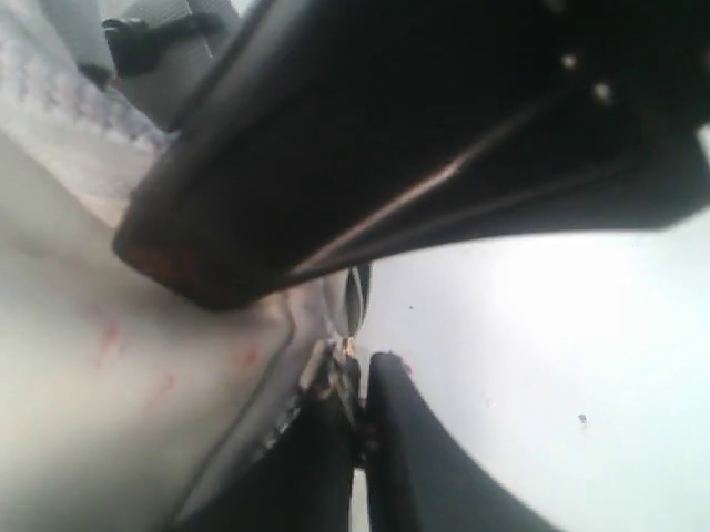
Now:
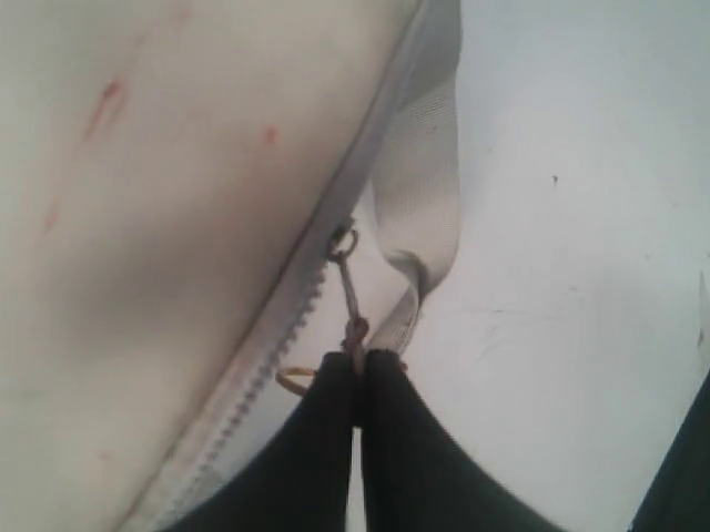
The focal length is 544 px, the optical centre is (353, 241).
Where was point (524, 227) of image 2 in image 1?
[547, 510]
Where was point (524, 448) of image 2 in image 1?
out of view
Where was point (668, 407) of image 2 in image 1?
out of view
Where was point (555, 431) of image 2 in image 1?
out of view
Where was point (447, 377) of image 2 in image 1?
out of view
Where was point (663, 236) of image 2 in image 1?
out of view
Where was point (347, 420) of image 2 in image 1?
on the gripper
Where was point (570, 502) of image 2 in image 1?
out of view
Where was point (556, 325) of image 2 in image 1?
out of view
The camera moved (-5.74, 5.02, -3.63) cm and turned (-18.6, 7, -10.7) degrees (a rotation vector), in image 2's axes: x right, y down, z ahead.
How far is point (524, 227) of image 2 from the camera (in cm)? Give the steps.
In image 1: (547, 510)
Lens distortion: small
Corrected for the turn = (547, 510) rotated by (18.6, -7, 10.7) degrees = (429, 332)
Shift in y = 332 − 227 = 105 px
Pixels from centre = 332 − 241 = 91 px
Depth = (focal length × move down − pixels from centre × move ahead) / shift = (544 × 5.02 − 91 × (-3.63)) / 105 = (2730.88 − (-330.33)) / 105 = 3061.21 / 105 = 29.2 cm
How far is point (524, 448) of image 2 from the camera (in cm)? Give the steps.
In image 1: out of view, so can't triangulate
Depth by eye ≈ 29.6 cm
